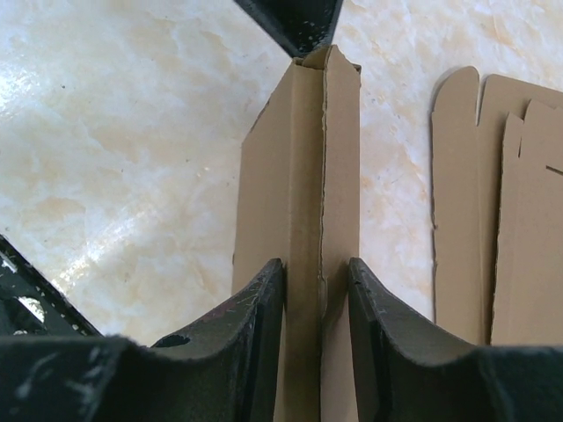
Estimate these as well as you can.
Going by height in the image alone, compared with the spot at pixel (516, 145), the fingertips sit lower.
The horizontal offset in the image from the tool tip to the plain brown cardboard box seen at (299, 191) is 6 mm left.
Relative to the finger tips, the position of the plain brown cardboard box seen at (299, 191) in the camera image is higher.
